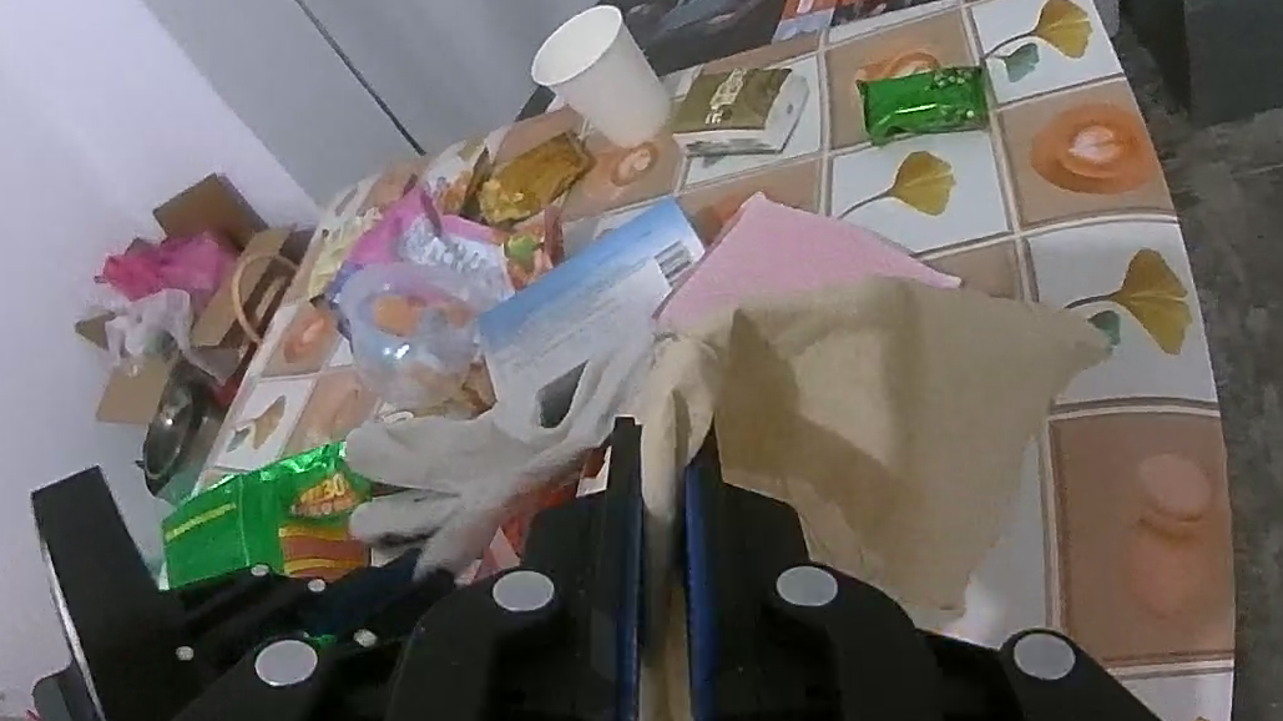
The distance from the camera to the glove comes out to 0.32 m.
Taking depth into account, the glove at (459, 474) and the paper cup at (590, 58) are 0.29 m apart.
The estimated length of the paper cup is 0.10 m.
